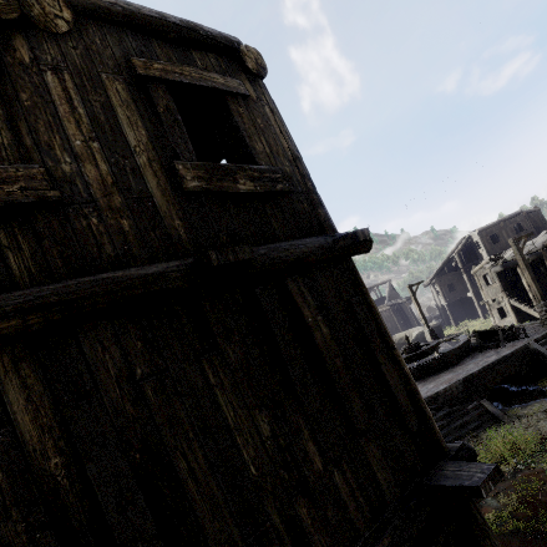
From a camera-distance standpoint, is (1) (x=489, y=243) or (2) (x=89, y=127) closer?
(2) (x=89, y=127)

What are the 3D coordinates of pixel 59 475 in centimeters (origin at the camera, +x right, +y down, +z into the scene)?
(-122, 117, 229)

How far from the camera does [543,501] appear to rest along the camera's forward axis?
902cm

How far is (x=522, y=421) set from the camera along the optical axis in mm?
13505

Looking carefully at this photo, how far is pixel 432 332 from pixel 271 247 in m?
27.6

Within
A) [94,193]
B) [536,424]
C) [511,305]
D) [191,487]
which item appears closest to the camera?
[191,487]

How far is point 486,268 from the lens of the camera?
2914cm

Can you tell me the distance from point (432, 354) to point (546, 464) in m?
11.5

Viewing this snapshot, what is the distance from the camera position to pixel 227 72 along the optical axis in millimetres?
4840

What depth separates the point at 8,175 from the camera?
2861 mm

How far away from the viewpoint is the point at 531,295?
2723cm

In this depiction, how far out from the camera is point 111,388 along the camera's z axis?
2.65 metres

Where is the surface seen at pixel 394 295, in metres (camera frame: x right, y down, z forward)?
(16.43, 3.15, 52.77)

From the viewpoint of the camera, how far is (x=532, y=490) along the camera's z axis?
9.53 meters

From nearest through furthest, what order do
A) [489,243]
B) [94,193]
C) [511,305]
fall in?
1. [94,193]
2. [511,305]
3. [489,243]

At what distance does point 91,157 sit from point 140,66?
116cm

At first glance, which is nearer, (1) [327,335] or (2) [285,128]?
(1) [327,335]

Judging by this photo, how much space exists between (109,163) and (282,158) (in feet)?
6.63

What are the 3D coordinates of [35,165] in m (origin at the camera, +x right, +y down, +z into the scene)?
(-1.68, -0.76, 3.00)

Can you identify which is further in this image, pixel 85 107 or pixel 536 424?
pixel 536 424

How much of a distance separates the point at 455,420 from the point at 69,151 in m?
16.0

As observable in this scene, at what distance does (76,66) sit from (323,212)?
9.01 ft

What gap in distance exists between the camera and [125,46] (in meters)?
4.07
